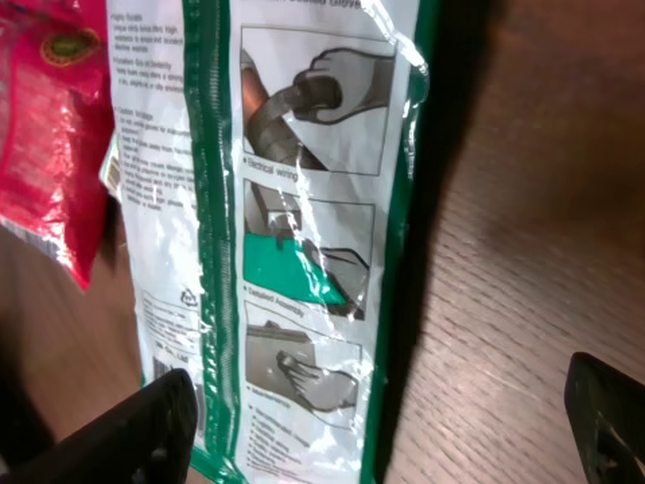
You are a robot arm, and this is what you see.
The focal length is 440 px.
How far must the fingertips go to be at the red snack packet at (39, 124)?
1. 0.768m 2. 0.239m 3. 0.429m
2. 0.239m
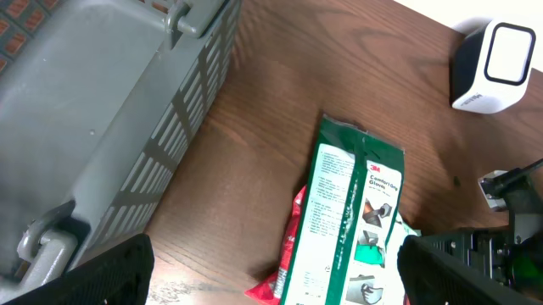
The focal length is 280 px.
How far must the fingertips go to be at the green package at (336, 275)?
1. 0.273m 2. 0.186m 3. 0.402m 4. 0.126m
1. 0.273m
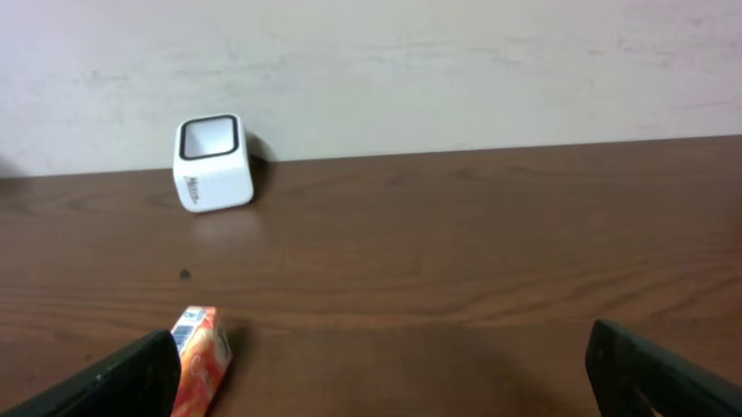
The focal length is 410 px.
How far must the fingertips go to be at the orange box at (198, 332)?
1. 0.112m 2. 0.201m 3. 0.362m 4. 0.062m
2. 0.201m
